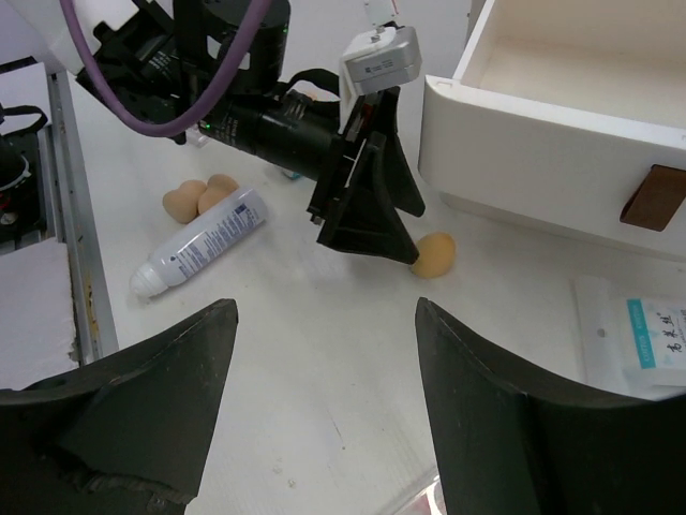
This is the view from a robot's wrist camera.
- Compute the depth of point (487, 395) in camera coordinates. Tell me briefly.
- 8.1 cm from the camera.
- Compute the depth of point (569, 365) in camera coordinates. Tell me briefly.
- 36.0 cm from the camera.
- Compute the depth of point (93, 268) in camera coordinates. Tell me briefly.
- 46.4 cm from the camera.
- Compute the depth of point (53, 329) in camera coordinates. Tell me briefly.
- 41.6 cm from the camera.
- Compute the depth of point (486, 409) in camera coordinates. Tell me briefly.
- 8.1 cm from the camera.
